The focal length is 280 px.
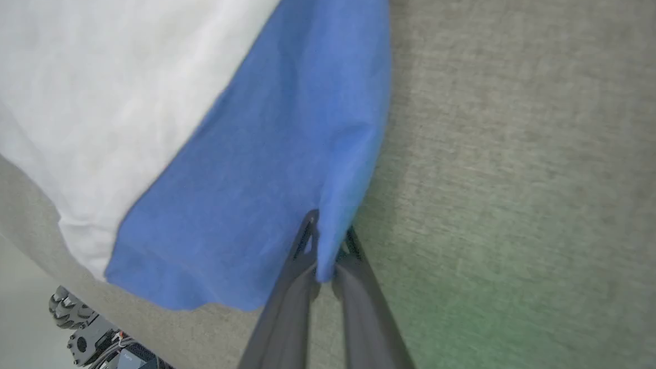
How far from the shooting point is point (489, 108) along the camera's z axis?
0.284 feet

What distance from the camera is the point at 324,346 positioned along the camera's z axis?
0.342 feet

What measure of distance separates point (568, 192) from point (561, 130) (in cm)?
1.9

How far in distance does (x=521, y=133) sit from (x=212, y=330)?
0.17m

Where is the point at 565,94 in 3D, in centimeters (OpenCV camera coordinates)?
(7.2, -2.7, 8.1)

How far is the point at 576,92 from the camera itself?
0.263 feet

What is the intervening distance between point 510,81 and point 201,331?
0.604 feet

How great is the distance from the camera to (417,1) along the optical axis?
9.1 cm

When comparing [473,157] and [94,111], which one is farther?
[94,111]

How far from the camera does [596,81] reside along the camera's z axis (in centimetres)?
7.8

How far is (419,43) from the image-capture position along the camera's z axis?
91 mm

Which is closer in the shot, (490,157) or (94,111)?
(490,157)

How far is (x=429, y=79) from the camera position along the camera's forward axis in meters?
0.09

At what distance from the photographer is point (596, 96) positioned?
0.257 feet

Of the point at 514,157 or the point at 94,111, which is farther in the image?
the point at 94,111

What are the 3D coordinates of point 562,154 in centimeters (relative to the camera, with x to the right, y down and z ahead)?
(7.1, -0.9, 8.2)

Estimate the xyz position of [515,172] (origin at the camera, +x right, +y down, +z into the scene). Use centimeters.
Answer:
(5.9, -0.4, 8.6)

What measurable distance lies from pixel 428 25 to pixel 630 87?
0.06m

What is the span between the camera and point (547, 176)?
83mm

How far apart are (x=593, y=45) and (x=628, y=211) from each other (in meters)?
0.05
